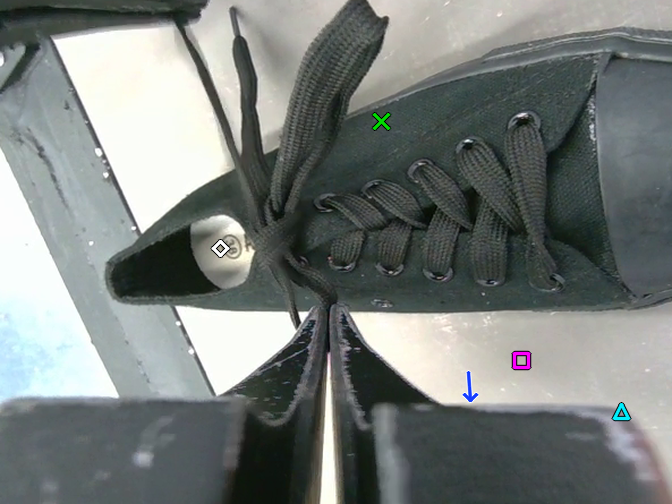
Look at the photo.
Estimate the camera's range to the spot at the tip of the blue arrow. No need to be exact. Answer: 21 cm
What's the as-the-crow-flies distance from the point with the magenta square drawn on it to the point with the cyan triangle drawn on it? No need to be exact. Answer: 4 cm
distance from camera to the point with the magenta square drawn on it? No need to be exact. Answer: 19 cm
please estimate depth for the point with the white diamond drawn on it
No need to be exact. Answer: 24 cm
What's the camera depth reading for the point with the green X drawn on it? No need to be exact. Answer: 16 cm
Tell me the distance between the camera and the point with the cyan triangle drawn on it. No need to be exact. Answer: 17 cm
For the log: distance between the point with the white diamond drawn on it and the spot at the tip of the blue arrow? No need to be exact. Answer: 15 cm
